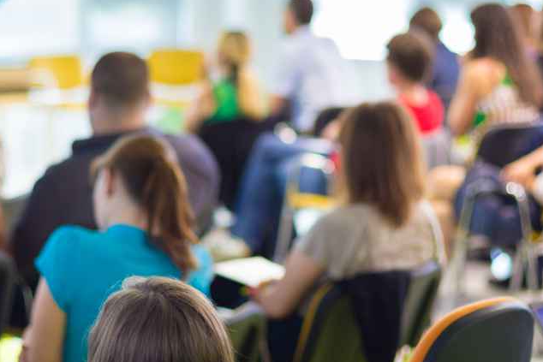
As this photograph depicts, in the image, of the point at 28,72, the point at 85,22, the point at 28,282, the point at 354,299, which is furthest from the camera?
the point at 85,22

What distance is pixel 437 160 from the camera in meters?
6.13

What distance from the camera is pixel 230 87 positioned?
6.49 m

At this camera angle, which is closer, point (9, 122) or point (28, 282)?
point (28, 282)

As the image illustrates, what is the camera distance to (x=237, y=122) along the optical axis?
6.55 m

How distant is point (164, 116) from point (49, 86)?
37.9 inches

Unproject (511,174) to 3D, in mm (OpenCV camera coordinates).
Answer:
(1018, -30, 5505)

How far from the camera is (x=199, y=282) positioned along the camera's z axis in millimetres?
3076

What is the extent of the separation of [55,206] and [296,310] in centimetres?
87

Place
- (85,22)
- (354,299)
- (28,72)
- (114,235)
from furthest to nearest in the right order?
(85,22) > (28,72) > (354,299) > (114,235)

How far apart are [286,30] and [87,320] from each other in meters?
4.70

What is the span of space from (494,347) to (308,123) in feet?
16.3

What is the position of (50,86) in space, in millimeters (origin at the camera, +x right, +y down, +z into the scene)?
(-1640, -697, 9401)

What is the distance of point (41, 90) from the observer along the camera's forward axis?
30.5 ft

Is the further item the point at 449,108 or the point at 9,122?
the point at 9,122

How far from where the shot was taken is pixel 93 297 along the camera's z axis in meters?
2.82

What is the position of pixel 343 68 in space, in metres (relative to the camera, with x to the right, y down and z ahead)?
(0.41, -0.65, 7.42)

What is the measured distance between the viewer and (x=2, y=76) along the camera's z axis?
28.6 feet

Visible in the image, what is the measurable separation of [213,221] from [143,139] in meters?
2.05

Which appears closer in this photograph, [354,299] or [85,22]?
[354,299]

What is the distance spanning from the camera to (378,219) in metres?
3.62

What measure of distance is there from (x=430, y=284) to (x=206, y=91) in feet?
10.0

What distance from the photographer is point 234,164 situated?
6.62 meters
